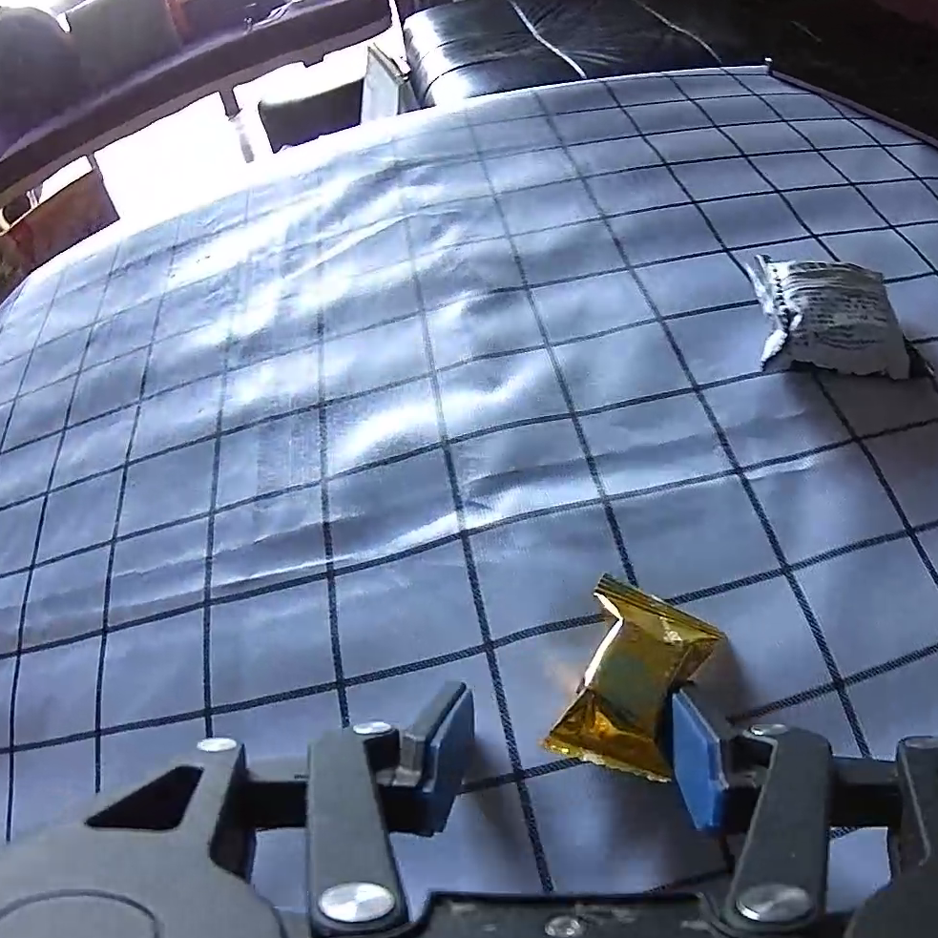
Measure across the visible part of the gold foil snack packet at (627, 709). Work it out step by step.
Physical size ≈ 3.7 cm
Endpoints: (607, 768), (664, 601)
Apparent size = √((664 - 607)² + (768 - 601)²) = 176 px
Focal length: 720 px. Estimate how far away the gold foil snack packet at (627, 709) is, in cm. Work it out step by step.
Depth = focal length × physical size / apparent size = 720 × 3.7 / 176 = 15.1 cm
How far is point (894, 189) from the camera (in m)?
0.290
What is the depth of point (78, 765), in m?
0.167
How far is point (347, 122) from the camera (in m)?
1.416
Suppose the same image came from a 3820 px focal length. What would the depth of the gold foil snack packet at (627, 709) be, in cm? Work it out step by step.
Depth = focal length × physical size / apparent size = 3820 × 3.7 / 176 = 80.3 cm
